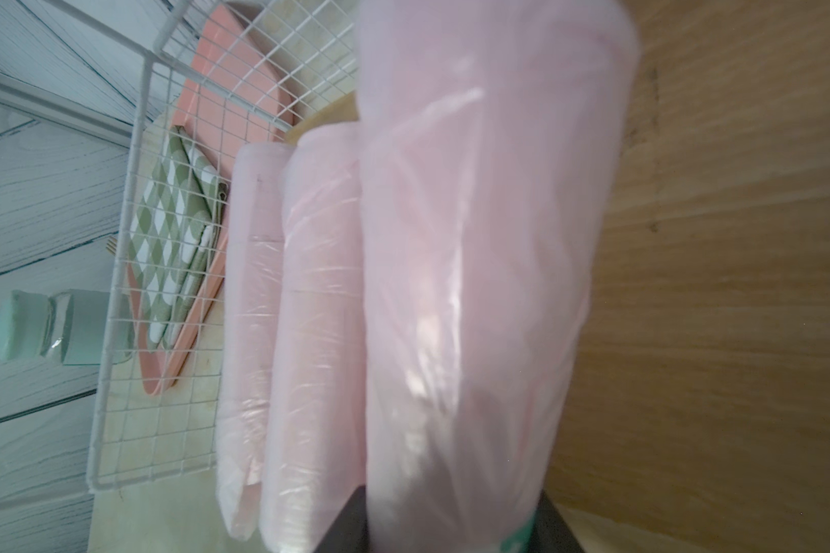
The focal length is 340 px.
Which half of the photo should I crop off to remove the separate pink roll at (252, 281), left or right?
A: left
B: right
A: left

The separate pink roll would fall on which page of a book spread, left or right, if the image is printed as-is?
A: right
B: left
B: left

